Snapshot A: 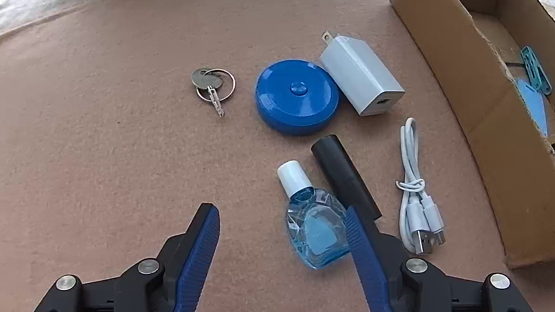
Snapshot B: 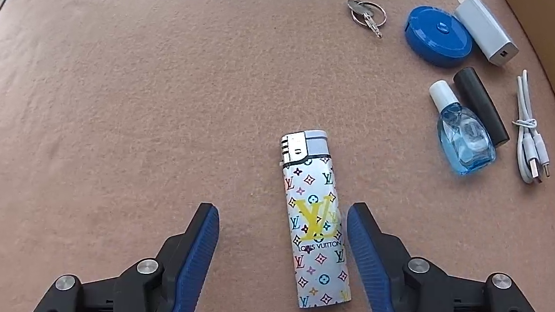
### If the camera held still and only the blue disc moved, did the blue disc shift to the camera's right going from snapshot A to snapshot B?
yes

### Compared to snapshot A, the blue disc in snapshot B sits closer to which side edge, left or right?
right

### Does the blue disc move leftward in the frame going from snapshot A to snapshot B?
no

